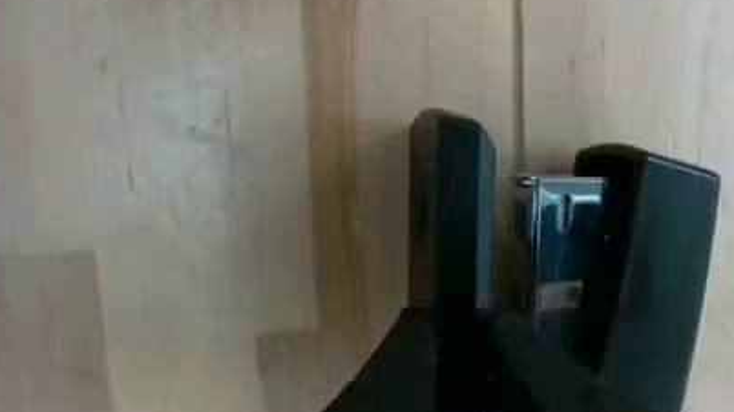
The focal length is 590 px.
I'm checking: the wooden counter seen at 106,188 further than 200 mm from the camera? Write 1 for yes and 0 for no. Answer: 0
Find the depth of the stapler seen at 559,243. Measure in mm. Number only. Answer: 109
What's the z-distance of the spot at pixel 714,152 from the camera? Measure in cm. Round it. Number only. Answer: 13
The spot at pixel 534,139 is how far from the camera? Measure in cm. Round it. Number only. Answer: 13
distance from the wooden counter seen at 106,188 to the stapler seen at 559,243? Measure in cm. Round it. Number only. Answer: 9
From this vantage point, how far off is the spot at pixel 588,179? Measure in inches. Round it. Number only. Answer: 4
